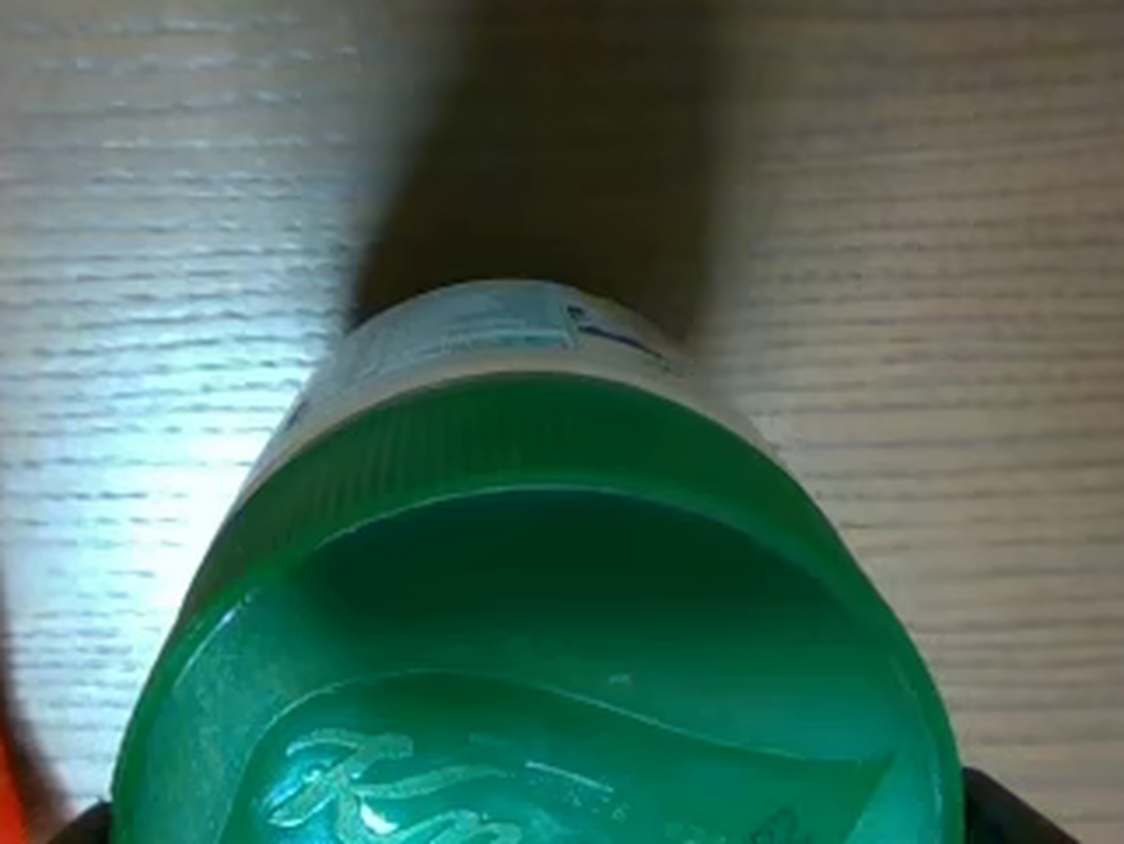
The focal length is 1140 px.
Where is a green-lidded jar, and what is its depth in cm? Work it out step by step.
Pixel: (537, 782)
Edge pixels: (145, 695), (933, 695)
Size in pixels = 933 - 145 = 788 px
Actual size ≈ 5.8 cm
Distance = focal length · actual size / size in pixels = 1140 · 5.8 / 788 = 8.4 cm
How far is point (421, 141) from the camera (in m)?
0.169
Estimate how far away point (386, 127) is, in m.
0.168
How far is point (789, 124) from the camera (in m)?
0.170
